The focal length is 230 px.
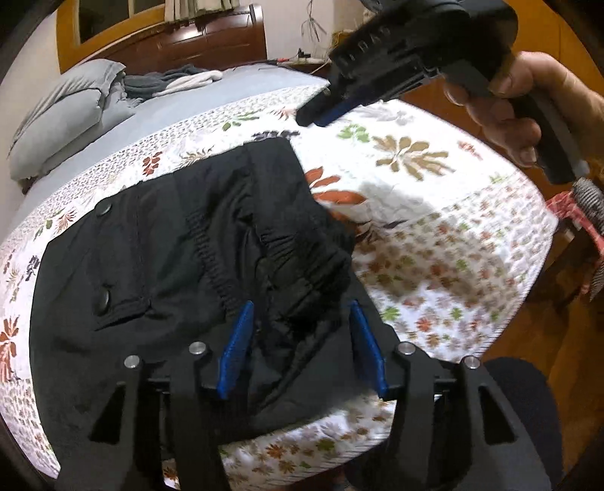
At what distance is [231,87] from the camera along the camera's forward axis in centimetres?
77.4

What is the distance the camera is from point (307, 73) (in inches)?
58.34

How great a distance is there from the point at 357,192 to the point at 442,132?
322 millimetres

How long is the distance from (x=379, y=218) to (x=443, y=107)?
1525mm

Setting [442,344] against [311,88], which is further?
[311,88]

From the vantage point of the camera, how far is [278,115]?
0.46m

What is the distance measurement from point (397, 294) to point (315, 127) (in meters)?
0.34

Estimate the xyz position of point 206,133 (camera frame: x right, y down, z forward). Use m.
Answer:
(-0.222, -0.264, 0.452)

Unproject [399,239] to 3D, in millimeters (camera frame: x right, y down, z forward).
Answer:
(96, -9, 219)

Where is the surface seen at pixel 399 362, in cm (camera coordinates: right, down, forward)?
(3.3, 3.9, 6.8)

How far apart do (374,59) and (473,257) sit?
21.3 centimetres

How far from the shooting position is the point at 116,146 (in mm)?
539

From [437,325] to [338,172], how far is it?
218 millimetres

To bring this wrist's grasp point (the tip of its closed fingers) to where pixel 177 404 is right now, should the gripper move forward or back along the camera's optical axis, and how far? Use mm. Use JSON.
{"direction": "back", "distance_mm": 84}

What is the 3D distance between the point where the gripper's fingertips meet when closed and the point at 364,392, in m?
0.08

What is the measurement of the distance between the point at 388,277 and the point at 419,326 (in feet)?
0.17

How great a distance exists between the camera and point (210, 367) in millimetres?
67

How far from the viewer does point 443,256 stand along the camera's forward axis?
0.20m

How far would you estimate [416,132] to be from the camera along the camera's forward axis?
373 mm

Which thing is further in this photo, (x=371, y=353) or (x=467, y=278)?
(x=467, y=278)

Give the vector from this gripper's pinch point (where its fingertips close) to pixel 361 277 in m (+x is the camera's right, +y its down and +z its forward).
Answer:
(0.050, -0.010, 0.065)

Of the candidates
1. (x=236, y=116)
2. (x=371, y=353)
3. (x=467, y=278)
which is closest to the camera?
(x=371, y=353)

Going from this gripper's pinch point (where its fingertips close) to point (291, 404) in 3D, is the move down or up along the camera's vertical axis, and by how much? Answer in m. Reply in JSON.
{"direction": "down", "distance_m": 0.069}

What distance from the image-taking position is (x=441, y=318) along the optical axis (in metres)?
0.16

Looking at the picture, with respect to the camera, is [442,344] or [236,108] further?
[236,108]

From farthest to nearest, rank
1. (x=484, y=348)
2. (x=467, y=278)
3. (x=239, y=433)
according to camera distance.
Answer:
(x=467, y=278) → (x=484, y=348) → (x=239, y=433)

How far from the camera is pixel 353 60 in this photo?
91 millimetres
